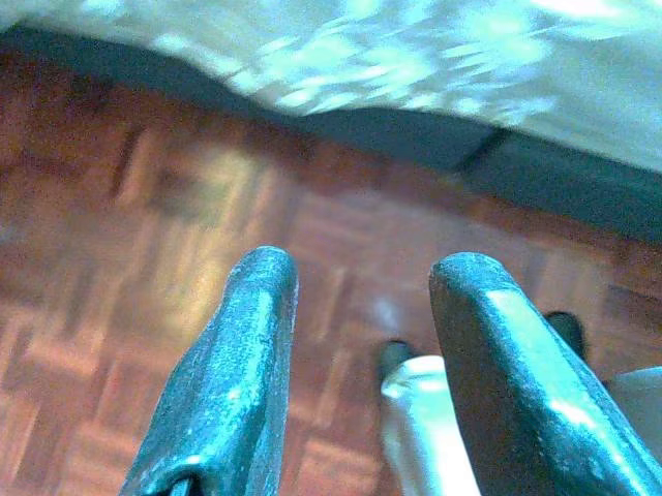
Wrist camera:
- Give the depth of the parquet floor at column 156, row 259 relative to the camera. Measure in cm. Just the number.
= 75.4
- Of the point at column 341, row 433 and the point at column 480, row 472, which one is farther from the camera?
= point at column 341, row 433
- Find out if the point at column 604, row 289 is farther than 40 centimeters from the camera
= Yes
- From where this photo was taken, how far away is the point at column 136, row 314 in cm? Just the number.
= 75.4
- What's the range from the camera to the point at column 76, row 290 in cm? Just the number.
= 78.2
